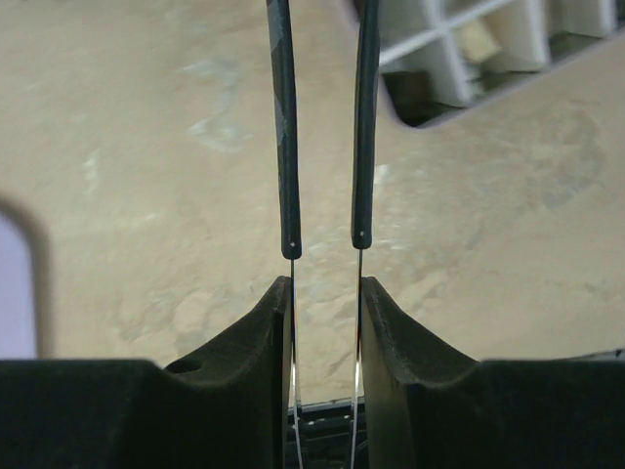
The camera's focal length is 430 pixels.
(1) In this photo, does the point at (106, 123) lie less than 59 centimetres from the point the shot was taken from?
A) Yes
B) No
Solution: A
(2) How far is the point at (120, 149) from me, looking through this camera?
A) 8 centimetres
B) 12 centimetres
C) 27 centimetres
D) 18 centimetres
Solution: C
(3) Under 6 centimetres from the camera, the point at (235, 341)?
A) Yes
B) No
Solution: B
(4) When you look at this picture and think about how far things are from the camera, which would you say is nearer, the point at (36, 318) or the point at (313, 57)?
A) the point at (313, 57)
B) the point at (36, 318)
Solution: A
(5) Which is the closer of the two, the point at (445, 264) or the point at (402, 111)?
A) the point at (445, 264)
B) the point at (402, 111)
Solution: B
